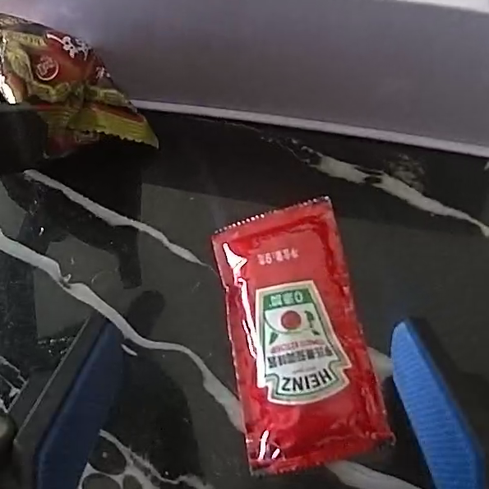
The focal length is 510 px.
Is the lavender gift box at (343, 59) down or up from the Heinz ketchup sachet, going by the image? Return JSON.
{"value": "up"}
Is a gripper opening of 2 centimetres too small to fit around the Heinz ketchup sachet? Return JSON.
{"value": true}
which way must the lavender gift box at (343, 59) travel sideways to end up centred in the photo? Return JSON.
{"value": "left"}
